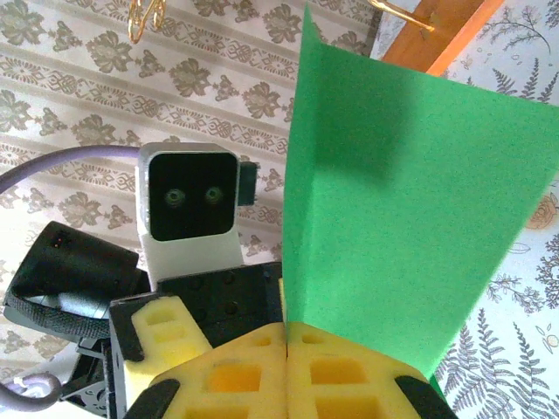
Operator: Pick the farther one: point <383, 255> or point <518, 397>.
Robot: Point <518, 397>
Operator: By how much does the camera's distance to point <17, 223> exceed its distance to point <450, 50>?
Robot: 221mm
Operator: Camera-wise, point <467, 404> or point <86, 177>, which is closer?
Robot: Point <467, 404>
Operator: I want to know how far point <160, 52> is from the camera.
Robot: 596mm
